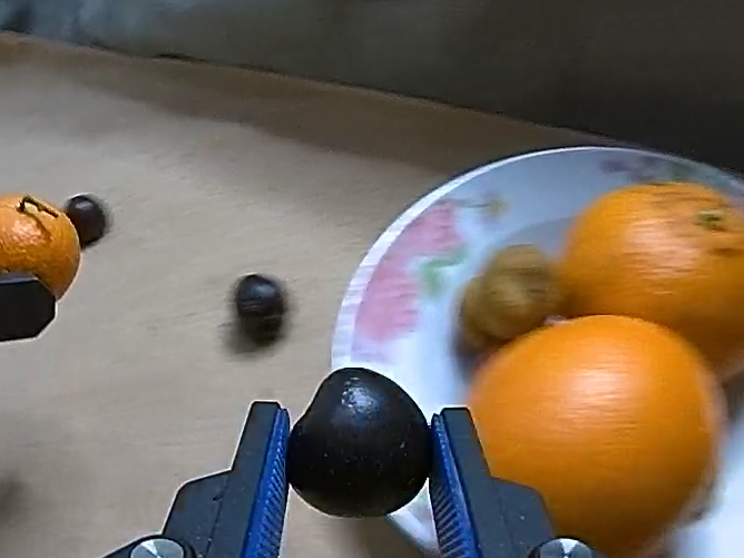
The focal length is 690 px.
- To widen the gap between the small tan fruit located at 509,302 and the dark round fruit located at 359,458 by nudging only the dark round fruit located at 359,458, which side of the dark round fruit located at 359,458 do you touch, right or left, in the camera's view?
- right
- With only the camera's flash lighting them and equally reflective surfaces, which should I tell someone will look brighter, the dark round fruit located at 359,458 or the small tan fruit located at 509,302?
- the dark round fruit
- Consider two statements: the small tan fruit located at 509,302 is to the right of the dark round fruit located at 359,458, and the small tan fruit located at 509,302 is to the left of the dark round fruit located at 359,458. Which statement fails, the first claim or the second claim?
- the second claim
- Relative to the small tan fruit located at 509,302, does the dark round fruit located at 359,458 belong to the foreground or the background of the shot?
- the foreground
